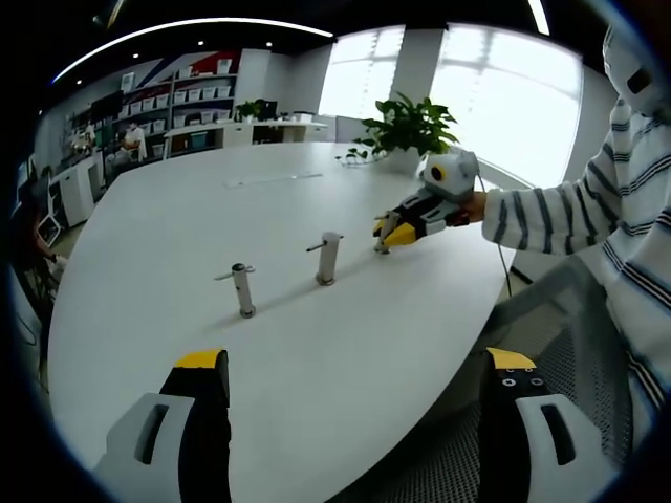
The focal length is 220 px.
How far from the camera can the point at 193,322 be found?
0.189m

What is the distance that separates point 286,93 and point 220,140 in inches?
119.87

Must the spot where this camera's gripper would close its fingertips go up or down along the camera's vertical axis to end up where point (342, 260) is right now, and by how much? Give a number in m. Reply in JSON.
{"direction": "up", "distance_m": 0.052}

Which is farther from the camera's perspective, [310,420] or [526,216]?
[526,216]

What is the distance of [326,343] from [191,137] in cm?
512.9

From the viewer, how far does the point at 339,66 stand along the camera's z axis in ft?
9.710

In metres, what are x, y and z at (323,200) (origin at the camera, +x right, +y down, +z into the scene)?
(-0.061, -0.126, 0.492)

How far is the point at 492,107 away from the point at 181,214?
8.967ft

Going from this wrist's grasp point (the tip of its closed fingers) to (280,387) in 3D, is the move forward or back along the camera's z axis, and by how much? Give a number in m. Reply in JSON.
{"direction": "forward", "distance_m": 0.048}

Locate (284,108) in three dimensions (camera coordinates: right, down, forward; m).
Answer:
(-1.625, -3.656, 4.430)

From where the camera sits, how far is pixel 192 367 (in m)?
0.071

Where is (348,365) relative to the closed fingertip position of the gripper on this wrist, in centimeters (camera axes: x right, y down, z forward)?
(-0.5, 4.6, 8.0)

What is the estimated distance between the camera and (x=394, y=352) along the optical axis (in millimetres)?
216

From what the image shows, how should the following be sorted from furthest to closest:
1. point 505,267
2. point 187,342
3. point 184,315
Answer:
point 505,267, point 184,315, point 187,342

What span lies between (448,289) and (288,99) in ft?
18.706

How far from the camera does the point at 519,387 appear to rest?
0.201 feet

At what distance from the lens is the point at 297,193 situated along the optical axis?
0.502m

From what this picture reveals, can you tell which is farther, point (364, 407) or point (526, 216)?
point (526, 216)

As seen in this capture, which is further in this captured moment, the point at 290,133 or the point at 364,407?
the point at 290,133

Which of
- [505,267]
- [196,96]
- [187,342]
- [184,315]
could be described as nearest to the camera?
[187,342]

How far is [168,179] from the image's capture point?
490mm

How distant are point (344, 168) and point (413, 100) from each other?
2.366 m

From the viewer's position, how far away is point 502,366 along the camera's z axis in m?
0.080

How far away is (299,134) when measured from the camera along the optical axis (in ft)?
9.837

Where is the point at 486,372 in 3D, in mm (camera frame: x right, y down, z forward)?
(71, 61, 88)

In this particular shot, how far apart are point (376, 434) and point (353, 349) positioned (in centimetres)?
9.1

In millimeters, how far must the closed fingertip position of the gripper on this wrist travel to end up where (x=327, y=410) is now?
86
